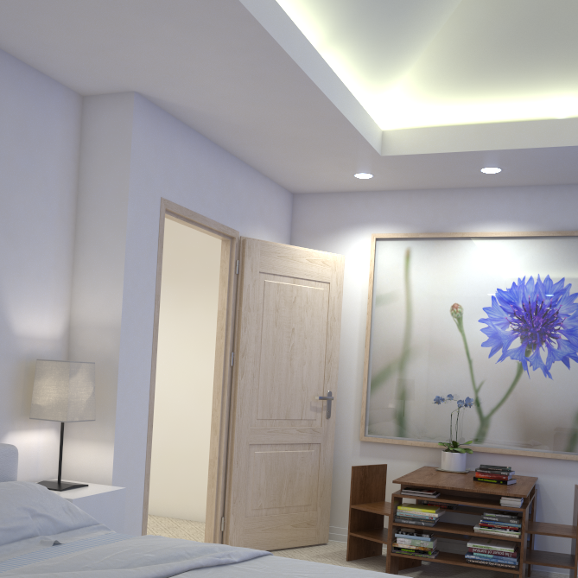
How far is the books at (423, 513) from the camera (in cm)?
443.9
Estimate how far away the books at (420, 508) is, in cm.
443.7
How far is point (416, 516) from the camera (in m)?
4.426
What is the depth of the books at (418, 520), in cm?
443.1
